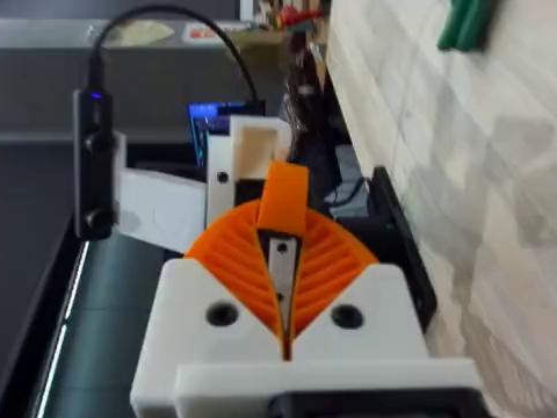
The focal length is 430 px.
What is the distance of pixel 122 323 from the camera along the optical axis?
3364mm

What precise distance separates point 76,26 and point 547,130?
261.0cm

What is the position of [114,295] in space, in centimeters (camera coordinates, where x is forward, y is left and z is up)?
(346.6, 133.0, -70.0)

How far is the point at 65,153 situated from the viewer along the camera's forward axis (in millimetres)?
2489

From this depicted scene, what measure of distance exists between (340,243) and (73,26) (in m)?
2.645

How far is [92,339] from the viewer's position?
3.276m

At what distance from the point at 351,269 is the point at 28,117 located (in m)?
2.621

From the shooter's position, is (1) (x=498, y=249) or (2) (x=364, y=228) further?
(2) (x=364, y=228)

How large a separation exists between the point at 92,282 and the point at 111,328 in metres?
0.423

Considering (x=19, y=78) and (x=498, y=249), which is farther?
(x=19, y=78)

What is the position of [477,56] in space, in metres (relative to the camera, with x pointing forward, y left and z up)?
(0.300, -0.139, 0.107)

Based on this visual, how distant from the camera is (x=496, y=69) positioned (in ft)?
0.913

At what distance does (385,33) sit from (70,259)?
220.3cm

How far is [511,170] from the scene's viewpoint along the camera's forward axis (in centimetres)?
26.7

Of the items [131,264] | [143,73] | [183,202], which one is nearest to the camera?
[183,202]

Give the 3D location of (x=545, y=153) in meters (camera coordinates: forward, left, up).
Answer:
(0.236, -0.146, 0.030)

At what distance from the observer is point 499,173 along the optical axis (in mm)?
280

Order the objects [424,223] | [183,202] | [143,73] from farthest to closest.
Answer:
1. [143,73]
2. [424,223]
3. [183,202]

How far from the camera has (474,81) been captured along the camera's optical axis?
306 millimetres

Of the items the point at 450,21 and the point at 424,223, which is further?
the point at 424,223

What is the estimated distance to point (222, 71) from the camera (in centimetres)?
214.5

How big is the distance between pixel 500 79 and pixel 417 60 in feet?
0.453

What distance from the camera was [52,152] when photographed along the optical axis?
8.135 feet
